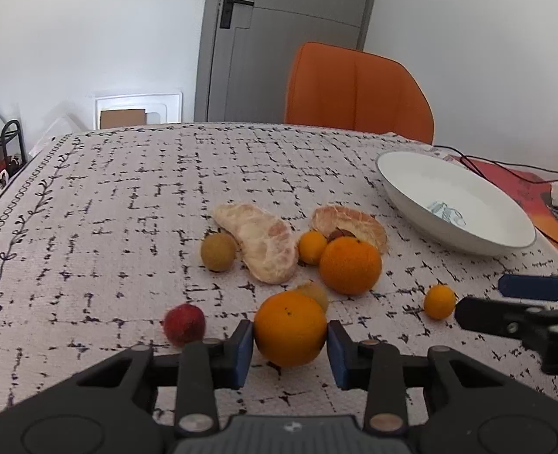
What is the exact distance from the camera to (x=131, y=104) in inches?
57.34

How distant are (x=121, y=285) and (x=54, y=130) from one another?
1.542 meters

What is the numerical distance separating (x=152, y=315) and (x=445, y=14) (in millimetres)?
1474

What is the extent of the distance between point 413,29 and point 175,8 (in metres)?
1.130

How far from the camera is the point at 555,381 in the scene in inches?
6.31

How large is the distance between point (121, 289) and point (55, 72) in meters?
1.700

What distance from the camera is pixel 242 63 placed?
4.989 ft

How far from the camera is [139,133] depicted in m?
0.430

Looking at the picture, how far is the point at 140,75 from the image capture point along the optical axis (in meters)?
1.412

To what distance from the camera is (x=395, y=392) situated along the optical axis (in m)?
0.067

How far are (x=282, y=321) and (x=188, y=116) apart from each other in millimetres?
1674

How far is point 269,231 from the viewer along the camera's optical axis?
0.242 metres

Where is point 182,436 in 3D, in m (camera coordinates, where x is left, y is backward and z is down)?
(0.019, -0.052, 0.040)

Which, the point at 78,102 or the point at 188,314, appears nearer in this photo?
the point at 188,314

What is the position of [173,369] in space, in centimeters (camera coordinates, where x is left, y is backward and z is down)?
(3.2, -8.7, 4.2)

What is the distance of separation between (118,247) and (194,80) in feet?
5.050

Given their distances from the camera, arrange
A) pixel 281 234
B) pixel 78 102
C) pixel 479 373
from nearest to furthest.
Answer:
pixel 479 373
pixel 281 234
pixel 78 102

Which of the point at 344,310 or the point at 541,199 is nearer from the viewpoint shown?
the point at 344,310

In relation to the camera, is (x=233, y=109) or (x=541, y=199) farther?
(x=233, y=109)

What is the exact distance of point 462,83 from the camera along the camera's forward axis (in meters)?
1.013

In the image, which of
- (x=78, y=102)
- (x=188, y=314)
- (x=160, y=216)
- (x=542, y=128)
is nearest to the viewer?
(x=188, y=314)

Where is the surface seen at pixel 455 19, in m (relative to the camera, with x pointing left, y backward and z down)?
(-0.691, -0.966, -0.852)

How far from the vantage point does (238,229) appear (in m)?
0.247
